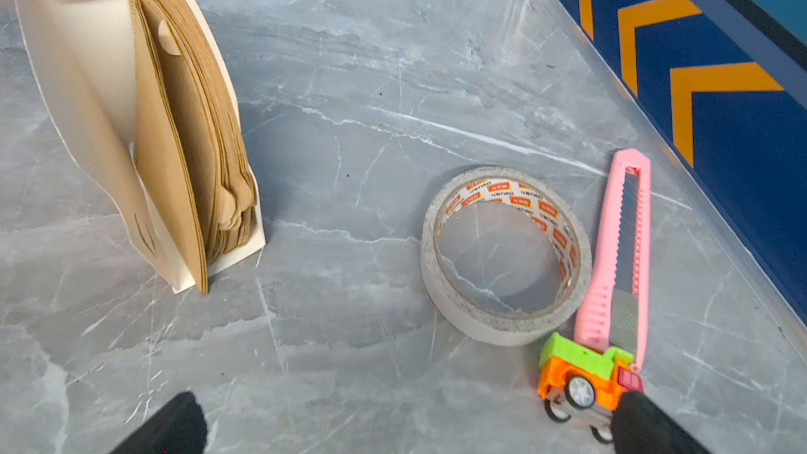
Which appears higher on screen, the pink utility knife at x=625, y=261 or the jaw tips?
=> The pink utility knife at x=625, y=261.
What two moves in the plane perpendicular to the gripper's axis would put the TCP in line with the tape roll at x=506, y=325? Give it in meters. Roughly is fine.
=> 0.05m right; 0.06m down.
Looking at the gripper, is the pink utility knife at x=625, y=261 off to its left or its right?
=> Right.
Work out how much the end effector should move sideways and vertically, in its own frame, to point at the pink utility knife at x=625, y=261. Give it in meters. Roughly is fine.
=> 0.12m right; 0.06m down.
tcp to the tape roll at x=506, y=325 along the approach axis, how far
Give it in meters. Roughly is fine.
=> ~0.09m.
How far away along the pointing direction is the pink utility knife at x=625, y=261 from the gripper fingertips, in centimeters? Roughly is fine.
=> ~13cm.
